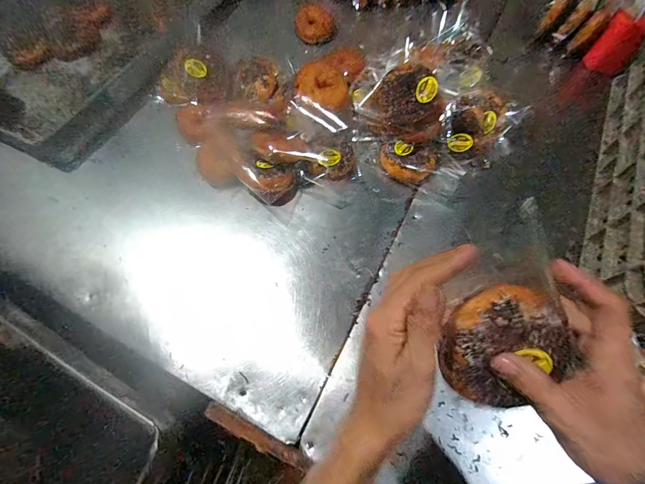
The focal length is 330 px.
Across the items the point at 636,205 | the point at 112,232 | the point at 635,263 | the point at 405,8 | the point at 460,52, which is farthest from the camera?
the point at 405,8

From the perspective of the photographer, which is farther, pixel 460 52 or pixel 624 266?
pixel 460 52

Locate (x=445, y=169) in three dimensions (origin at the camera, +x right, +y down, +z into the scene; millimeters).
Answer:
(222, -132, 601)

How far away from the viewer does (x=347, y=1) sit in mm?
830

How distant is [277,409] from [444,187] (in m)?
0.458

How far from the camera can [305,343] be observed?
50.1 cm

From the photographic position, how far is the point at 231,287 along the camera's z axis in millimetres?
552

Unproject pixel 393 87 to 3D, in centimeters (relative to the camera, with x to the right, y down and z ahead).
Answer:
(12.2, -26.3, 56.6)

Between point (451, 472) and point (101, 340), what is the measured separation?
51.5 centimetres

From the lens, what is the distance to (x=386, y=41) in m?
0.871

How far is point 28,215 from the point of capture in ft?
1.883

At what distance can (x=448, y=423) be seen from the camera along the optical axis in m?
0.446

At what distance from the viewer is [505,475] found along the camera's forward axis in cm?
42.6

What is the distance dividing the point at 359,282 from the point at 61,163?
60.9cm

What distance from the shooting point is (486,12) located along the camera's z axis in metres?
0.866

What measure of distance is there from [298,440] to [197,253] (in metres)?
0.334

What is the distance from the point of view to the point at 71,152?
2.095ft

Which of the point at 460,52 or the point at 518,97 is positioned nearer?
the point at 460,52

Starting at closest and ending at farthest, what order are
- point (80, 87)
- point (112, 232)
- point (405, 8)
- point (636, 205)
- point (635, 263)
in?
point (635, 263) < point (636, 205) < point (112, 232) < point (80, 87) < point (405, 8)

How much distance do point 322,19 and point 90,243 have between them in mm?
693

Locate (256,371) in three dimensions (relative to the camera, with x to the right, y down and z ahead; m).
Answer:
(-0.096, 0.191, 0.486)

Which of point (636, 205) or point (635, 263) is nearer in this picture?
point (635, 263)

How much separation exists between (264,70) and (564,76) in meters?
0.691
